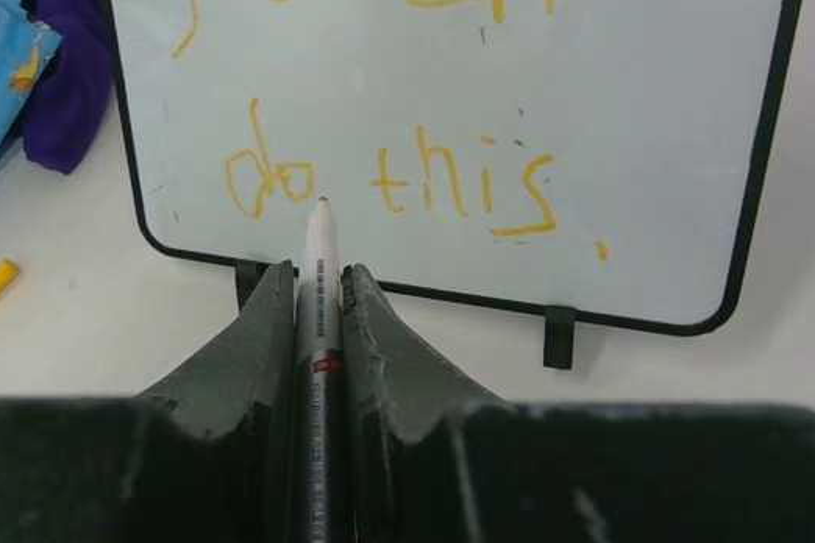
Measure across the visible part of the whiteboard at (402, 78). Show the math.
Actual size ~ 29.3 cm
Endpoints: (122, 78), (781, 78)
Size in the image = 781 - 122 = 659 px
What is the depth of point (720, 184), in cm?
26.5
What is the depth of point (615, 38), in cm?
25.9
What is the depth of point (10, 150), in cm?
48.7
